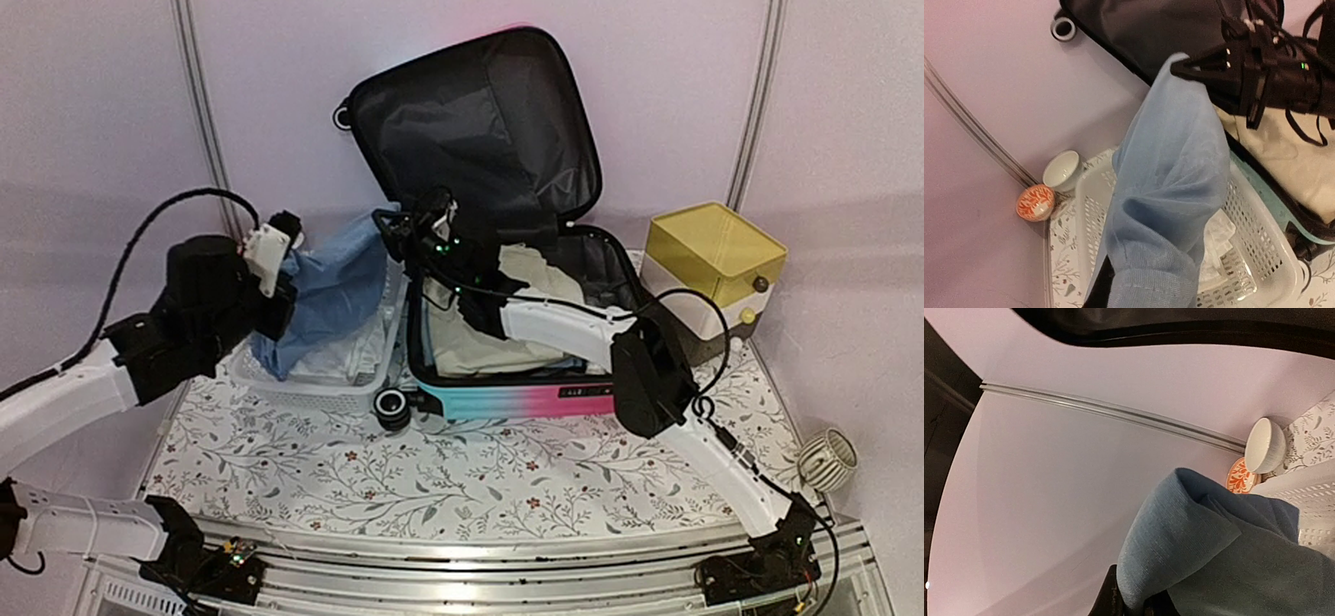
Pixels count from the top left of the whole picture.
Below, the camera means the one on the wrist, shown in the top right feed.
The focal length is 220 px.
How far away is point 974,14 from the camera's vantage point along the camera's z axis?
0.33 meters

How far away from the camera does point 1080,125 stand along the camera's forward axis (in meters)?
0.57

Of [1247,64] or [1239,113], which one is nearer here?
[1247,64]

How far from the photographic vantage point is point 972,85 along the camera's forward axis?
0.42m

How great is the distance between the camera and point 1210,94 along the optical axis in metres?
0.21

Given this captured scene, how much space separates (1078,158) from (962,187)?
295 mm

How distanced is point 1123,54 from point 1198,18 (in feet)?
0.64

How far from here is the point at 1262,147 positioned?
11.32 inches

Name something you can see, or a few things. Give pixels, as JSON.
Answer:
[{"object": "blue cloth", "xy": [1174, 192]}]

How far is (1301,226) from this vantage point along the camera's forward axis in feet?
0.64

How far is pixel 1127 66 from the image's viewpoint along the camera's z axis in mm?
393

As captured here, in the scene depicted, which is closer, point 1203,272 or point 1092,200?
point 1203,272

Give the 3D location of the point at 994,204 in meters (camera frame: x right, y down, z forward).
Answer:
(-0.322, 0.129, 0.452)

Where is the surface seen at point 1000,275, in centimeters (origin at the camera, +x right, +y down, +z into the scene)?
(-26.4, 25.9, 35.2)

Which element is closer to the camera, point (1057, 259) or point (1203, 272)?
point (1203, 272)

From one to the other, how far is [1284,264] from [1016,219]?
0.57 meters

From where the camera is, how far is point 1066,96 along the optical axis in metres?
0.51

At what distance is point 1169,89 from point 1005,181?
51.9 centimetres
